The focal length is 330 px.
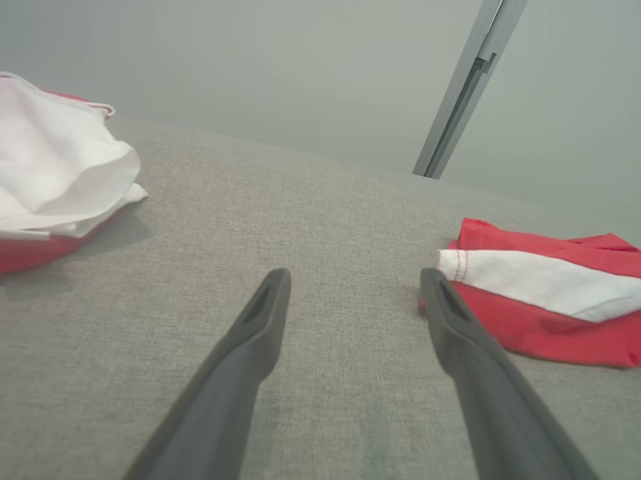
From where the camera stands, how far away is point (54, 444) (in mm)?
120

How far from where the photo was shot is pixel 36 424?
123 millimetres

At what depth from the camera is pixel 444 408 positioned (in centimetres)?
15.5

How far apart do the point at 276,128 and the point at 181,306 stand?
50.6 cm

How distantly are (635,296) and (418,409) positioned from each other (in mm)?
163

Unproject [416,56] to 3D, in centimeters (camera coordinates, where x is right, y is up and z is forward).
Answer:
(16.3, 31.6, 53.7)

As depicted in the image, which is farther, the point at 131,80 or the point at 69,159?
the point at 131,80

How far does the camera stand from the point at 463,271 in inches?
6.79

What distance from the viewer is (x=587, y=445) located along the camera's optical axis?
0.152 meters

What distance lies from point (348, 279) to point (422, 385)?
74 mm

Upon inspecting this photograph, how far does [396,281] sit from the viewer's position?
21.2cm

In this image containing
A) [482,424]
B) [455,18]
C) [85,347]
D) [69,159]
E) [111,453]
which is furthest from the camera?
[455,18]

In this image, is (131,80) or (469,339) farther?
(131,80)

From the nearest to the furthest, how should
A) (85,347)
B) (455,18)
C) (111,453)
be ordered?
1. (111,453)
2. (85,347)
3. (455,18)

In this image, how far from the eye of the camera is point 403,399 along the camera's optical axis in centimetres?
15.4

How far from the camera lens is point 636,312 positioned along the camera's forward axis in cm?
18.7

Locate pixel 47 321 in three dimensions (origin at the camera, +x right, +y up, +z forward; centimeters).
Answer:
(-11.7, -3.5, 15.2)

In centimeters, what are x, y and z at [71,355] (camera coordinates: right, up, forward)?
(-10.1, -4.7, 14.3)

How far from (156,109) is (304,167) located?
401 mm

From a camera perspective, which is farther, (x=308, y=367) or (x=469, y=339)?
(x=308, y=367)

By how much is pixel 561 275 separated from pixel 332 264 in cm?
14.2

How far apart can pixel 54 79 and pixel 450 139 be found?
69.9cm

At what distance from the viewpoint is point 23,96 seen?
189 mm
